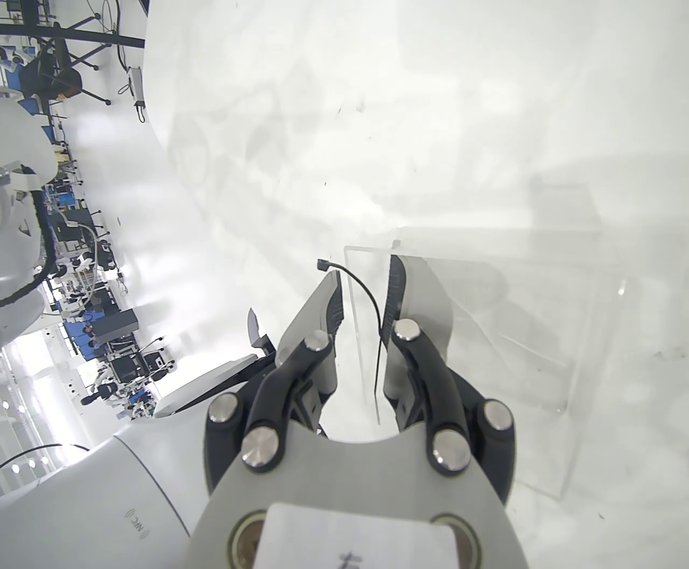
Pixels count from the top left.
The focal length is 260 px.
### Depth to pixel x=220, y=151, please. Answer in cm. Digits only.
23.3

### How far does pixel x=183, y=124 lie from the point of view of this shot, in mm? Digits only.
263

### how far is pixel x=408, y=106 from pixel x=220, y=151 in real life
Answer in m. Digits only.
0.189

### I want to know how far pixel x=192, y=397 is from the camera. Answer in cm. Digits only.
41.2

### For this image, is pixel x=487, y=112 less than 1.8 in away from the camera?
No

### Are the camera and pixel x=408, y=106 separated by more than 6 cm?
Yes

